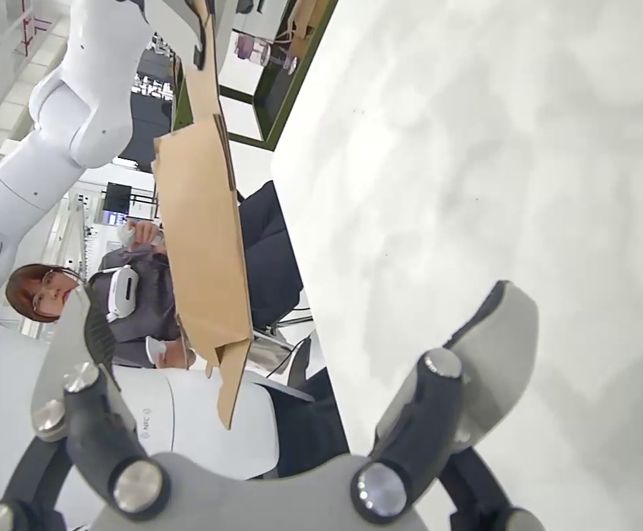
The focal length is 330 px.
Depth of the point at (177, 3) from the viewer?
Options: 7.6 cm | 14.7 cm
Answer: 14.7 cm
how far away is the point at (53, 118) from the camera in this shot
Options: 19.2 cm | 10.1 cm | 36.2 cm | 68.5 cm
Answer: 36.2 cm
i need the depth for the point at (525, 424)
Options: 12.2 cm | 24.8 cm | 50.3 cm
Answer: 24.8 cm
Is it more than 33 cm from the camera to the point at (585, 153)?
Options: Yes | No
Answer: No
So which is further, the point at (111, 280) or the point at (298, 246)?
Options: the point at (298, 246) | the point at (111, 280)
Answer: the point at (111, 280)
What's the z-distance of the point at (503, 23) from the camera?
Options: 51.0 cm | 27.4 cm
Answer: 27.4 cm
In three-dimensional space, how far apart are the point at (53, 118) and the point at (177, 3)?
Options: 4.3 cm | 8.7 cm | 35.7 cm | 17.6 cm
Answer: 35.7 cm
Give an estimate of the distance between the point at (298, 246) and the point at (503, 23).
Options: 82.5 cm | 40.0 cm
Answer: 40.0 cm
